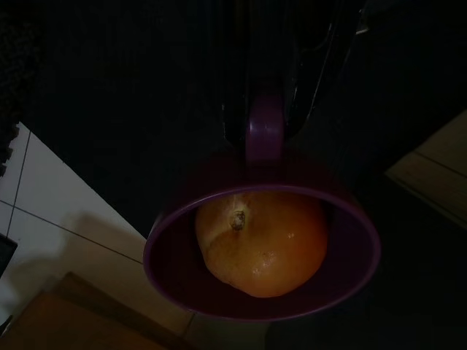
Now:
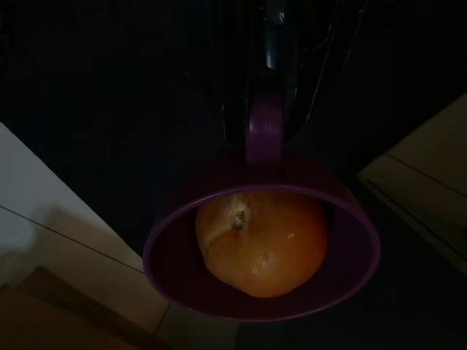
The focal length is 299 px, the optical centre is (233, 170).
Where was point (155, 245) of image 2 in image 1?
on the gripper
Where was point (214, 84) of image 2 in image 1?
on the gripper
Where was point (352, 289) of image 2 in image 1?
on the gripper
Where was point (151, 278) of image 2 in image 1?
on the gripper
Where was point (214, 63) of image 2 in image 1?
on the gripper
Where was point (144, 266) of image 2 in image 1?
on the gripper
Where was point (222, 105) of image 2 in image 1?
on the gripper
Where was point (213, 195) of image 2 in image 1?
on the gripper
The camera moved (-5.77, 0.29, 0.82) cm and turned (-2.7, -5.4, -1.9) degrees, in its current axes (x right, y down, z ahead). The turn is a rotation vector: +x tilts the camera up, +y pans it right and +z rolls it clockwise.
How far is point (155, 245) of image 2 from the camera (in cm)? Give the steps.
Same point in image 1: it moves with the camera, so can't triangulate
Depth ~ 11.8 cm
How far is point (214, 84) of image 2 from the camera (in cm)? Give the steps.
Same point in image 1: it moves with the camera, so can't triangulate
Depth ~ 6.9 cm
